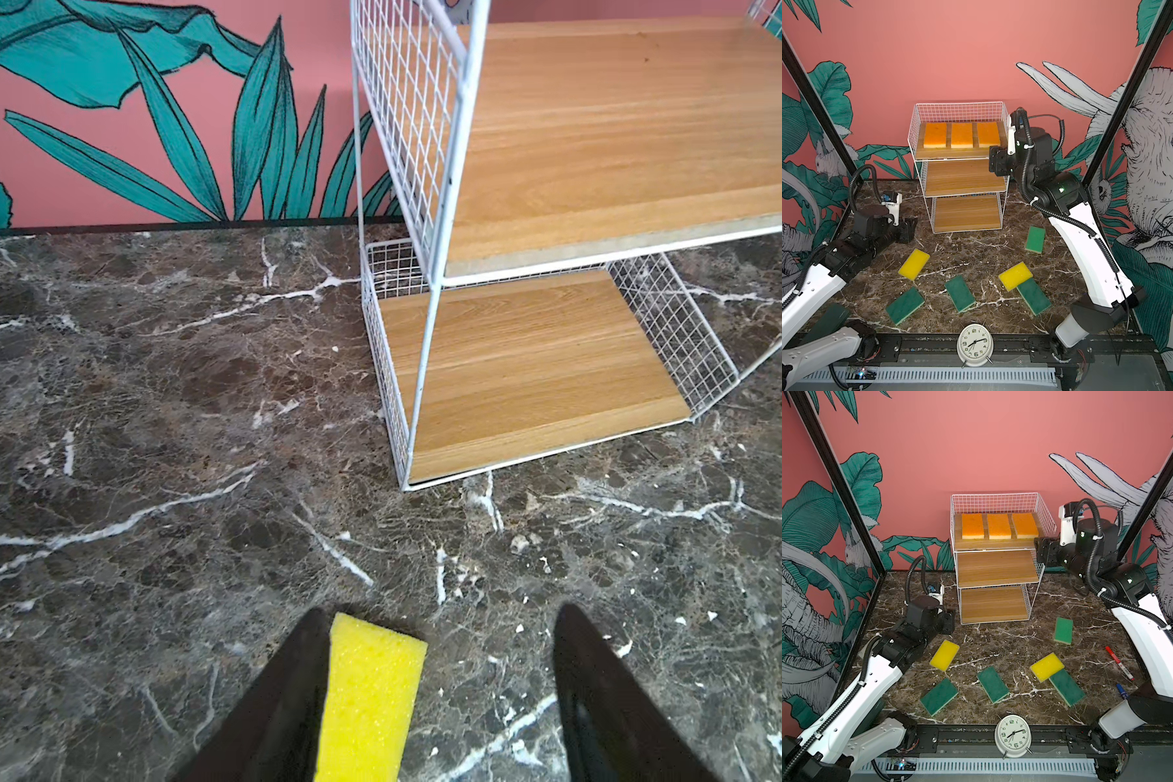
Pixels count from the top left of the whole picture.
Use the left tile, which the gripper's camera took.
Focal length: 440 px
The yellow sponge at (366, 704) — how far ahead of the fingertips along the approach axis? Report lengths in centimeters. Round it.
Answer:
11 cm
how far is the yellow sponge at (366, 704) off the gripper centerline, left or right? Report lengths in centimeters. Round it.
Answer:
left 4 cm
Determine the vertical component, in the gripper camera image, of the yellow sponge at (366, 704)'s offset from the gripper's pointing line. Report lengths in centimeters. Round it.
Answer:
down 22 cm
